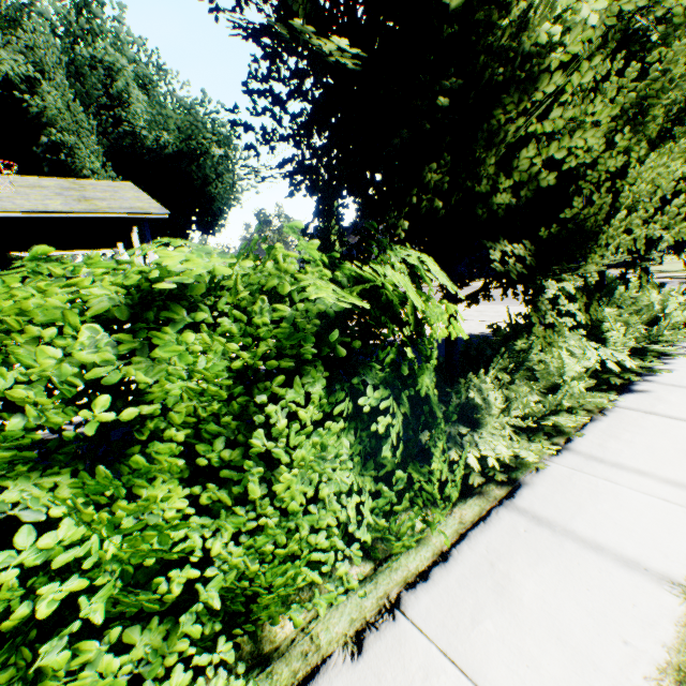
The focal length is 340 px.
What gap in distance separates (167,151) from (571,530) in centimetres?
2807

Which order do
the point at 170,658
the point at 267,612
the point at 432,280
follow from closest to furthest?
1. the point at 170,658
2. the point at 267,612
3. the point at 432,280

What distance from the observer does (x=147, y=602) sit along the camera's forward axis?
141 centimetres

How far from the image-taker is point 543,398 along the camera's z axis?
150 inches

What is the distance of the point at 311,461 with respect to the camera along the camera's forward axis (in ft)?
6.06

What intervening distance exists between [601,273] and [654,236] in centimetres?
499

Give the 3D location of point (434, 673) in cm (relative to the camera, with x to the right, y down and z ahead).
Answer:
(47, 171, 177)

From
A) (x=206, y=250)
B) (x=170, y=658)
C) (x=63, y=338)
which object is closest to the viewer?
(x=63, y=338)

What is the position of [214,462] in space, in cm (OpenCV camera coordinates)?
(-60, 56, 160)

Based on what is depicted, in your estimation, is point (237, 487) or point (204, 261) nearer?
point (204, 261)

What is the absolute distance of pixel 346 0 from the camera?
6.72 feet

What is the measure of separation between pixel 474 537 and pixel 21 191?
1548 centimetres

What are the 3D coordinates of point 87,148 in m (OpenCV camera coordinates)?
(-14.42, -10.97, 19.34)

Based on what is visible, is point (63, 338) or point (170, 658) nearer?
point (63, 338)

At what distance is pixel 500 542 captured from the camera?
2.53m

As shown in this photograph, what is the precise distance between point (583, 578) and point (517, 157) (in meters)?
3.49

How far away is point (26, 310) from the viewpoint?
1.12m

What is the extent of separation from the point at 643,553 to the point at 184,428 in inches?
120

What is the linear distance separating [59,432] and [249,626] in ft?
5.14

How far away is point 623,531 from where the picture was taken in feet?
8.27

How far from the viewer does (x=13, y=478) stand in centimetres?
120

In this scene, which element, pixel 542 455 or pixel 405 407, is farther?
pixel 542 455

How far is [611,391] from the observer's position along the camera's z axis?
486 centimetres
